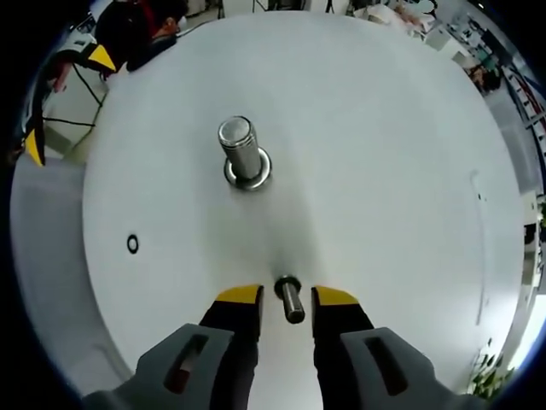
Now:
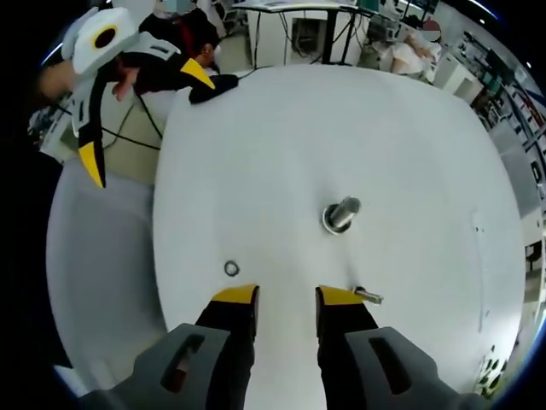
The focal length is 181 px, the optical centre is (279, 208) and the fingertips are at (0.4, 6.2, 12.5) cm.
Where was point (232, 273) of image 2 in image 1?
[133, 249]
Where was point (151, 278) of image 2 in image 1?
[83, 262]
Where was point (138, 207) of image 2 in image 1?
[74, 187]
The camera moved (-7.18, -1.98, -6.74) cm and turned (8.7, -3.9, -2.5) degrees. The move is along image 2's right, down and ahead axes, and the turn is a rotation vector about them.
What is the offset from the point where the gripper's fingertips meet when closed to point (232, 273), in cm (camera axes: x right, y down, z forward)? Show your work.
Match in image 1: (133, 249)
Lens distortion: too large to triangulate
Estimated depth ≈ 19.9 cm
Right of the camera ≈ -5.5 cm
Down from the camera ≈ 7.6 cm
Offset = (right, down, depth) - fingertips = (-5.5, 7.6, 19.9) - (0.4, 6.2, 12.5) = (-5.9, 1.4, 7.4) cm
Would closing now pinch that exact spot? no
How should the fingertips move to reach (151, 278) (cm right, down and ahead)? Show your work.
Match in image 1: (83, 262)
Lens distortion: too large to triangulate
Estimated depth ≈ 19.8 cm
Right of the camera ≈ -18.4 cm
Down from the camera ≈ 10.1 cm
Offset = (right, down, depth) - fingertips = (-18.4, 10.1, 19.8) - (0.4, 6.2, 12.5) = (-18.8, 3.9, 7.3) cm
Would closing now pinch that exact spot? no
